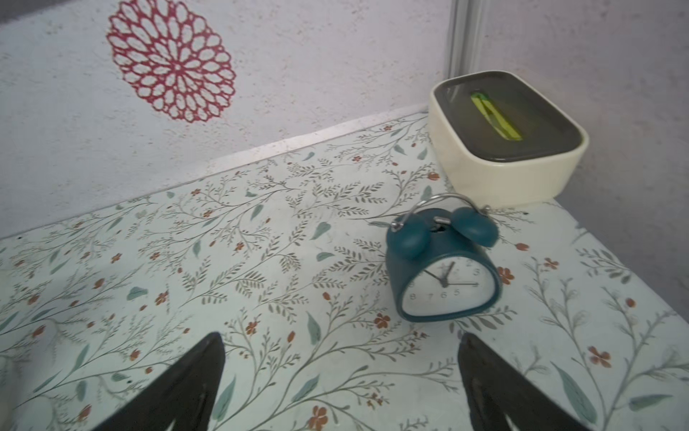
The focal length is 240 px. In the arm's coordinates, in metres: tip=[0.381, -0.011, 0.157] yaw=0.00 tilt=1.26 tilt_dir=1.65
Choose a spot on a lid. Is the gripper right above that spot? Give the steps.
Lid: at (508, 124)
Spot straight below the gripper: (382, 410)
Error right in the image ≈ 0.179 m
Error up in the image ≈ 0.234 m
Image right, in the arm's axes = (cos(yaw), sin(yaw)) = (cos(0.00), sin(0.00)) = (1.000, 0.000)
Image up, in the arm's axes = (-sin(yaw), cos(yaw)) = (0.000, 1.000)
Move = error right × image right + error up × image up = 0.179 × (1.000, 0.000) + 0.234 × (0.000, 1.000) = (0.179, 0.234) m
Goal = tip + move = (0.381, -0.011) + (0.179, 0.234) = (0.560, 0.223) m
Length of the move = √(0.179² + 0.234²) = 0.295 m
Lined up (within 0.02 m)? 0.295 ≥ 0.02, so no
